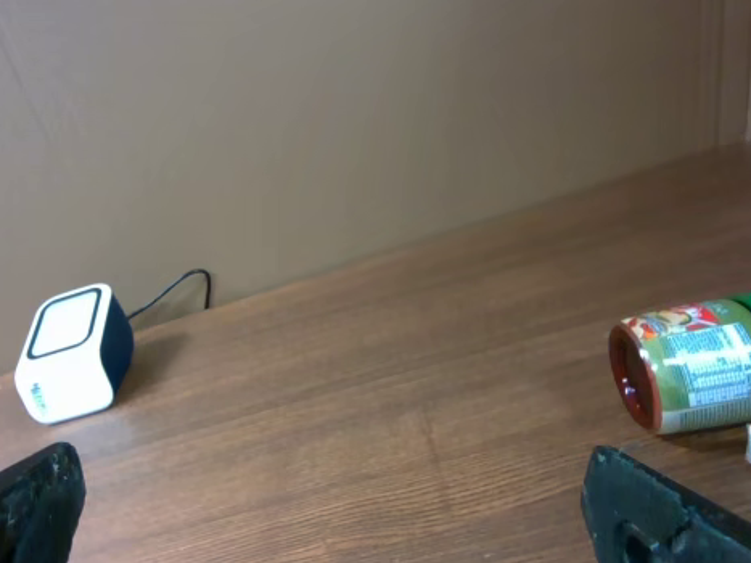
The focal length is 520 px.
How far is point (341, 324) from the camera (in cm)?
51.6
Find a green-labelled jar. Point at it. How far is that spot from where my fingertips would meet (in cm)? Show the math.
Where the fingertips would meet: at (331, 470), depth ≈ 9.5 cm
Green-labelled jar: at (721, 362), depth ≈ 26.3 cm
Ahead = object depth - fingertip depth = 26.3 - 9.5 = 16.8 cm
Right of the fingertips ≈ 19.8 cm
Down from the fingertips ≈ 0.8 cm
Straight-line distance = sqrt(ahead^2 + right^2 + down^2) = sqrt(16.8^2 + 19.8^2 + 0.8^2) = 26.0 cm
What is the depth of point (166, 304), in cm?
64.4
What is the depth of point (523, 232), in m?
0.573
